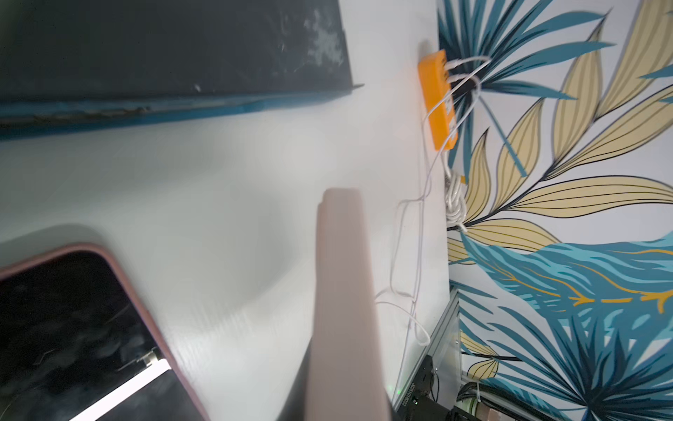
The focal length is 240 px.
From where the picture was taken, pixel (605, 40) is about 35.6 centimetres away.
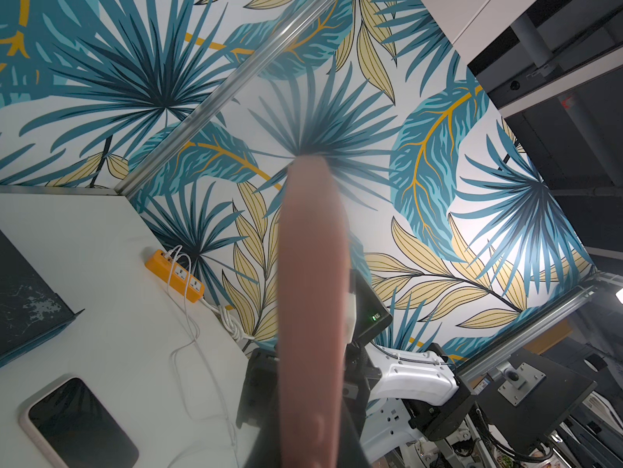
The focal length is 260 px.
From where the picture was taken, pixel (184, 371) is about 54.1 centimetres away.
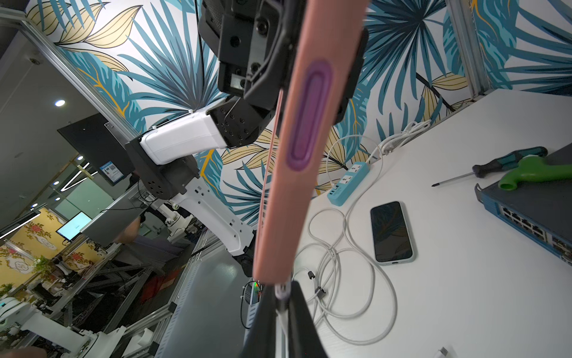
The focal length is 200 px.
From where the picture was taken, pixel (329, 257) is about 50.3 centimetres away.
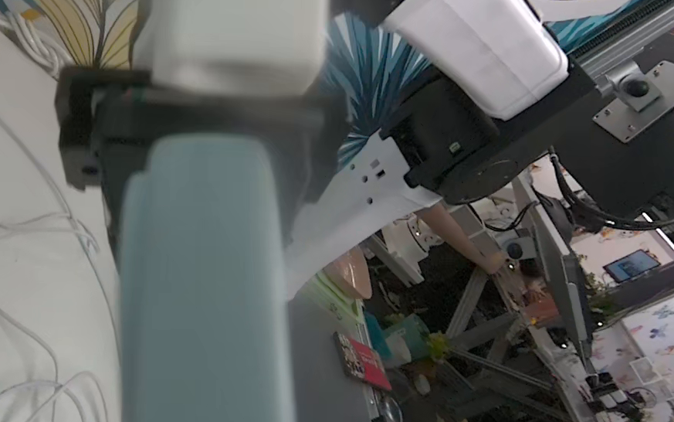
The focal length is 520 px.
From where the picture was taken, pixel (448, 192) is about 44.6 centimetres away.
